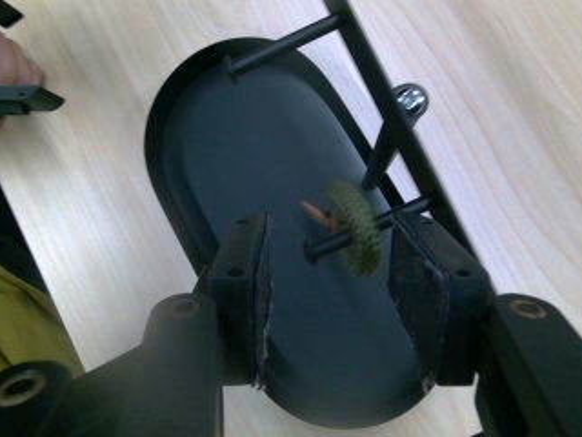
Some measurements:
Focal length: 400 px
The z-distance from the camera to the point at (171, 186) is 32.1 centimeters.
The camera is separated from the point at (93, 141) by 33.2 centimeters.
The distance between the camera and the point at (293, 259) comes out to 30.7 centimeters.
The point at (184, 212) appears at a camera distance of 31.9 centimeters.
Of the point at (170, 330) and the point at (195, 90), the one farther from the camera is the point at (195, 90).
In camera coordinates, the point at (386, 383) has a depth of 29.3 centimeters.
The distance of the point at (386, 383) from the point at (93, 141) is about 30.6 centimeters.
